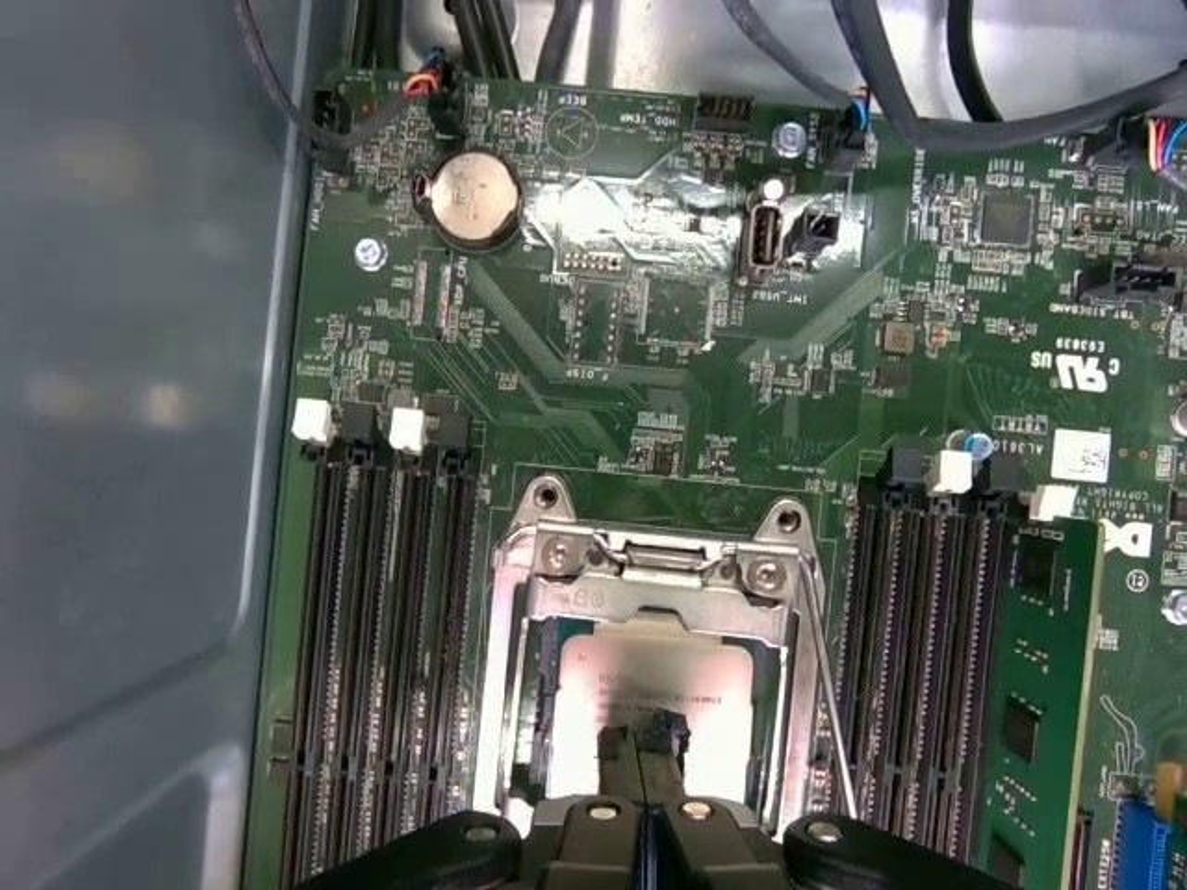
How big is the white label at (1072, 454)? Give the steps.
Physical size ≈ 1.3 cm
Endpoints: (1052, 453), (1107, 458)
Apparent size = √((1107 − 1052)² + (458 − 453)²) = 55 px
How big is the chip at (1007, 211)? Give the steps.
Physical size ≈ 1.2 cm
Endpoints: (1007, 193), (1007, 243)
Apparent size = 243 − 193 = 50 px
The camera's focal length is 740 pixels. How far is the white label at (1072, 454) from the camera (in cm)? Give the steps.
Depth = focal length × physical size ÷ apparent size = 740 × 1.3 ÷ 55 = 17.5 cm
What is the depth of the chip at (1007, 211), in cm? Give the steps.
Depth = focal length × physical size ÷ apparent size = 740 × 1.2 ÷ 50 = 17.8 cm
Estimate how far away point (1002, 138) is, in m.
0.162
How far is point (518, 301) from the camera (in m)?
0.173
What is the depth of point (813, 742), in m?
0.170
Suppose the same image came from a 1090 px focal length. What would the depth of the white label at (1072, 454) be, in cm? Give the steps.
Depth = focal length × physical size ÷ apparent size = 1090 × 1.3 ÷ 55 = 25.8 cm
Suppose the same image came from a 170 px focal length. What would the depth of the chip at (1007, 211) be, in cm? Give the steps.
Depth = focal length × physical size ÷ apparent size = 170 × 1.2 ÷ 50 = 4.1 cm
